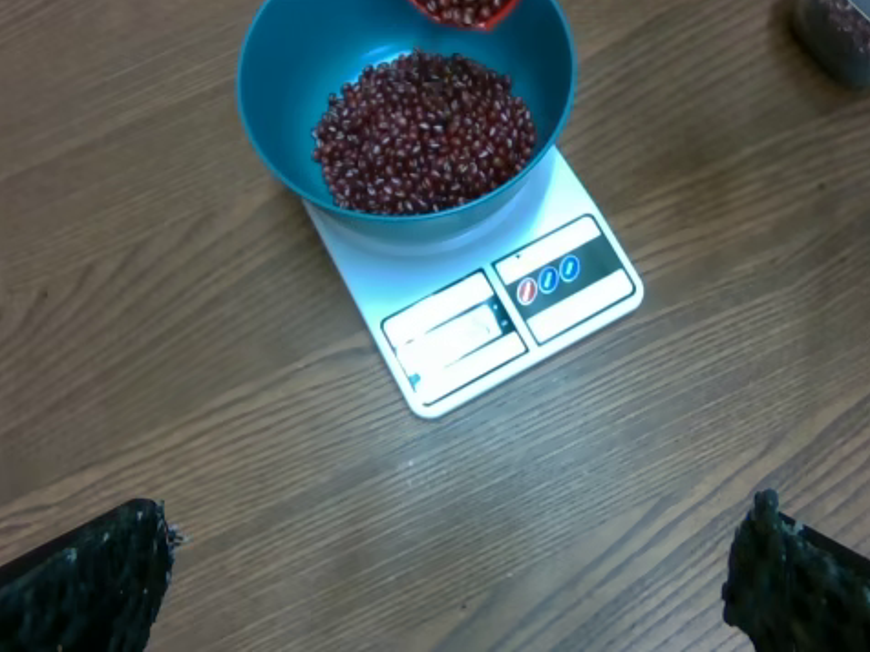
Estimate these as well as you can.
- Where do I need to move, side to side and up and down, to be pointing at the blue bowl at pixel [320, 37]?
- 0.078 m left / 0.071 m up
- How far must the jaws travel forward to reach the level of the blue bowl?
- ~0.302 m
- Need depth of the white scale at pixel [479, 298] from the camera.
- ~0.344 m
- I need to line up with the white scale. How far sideways?
- 0.012 m right
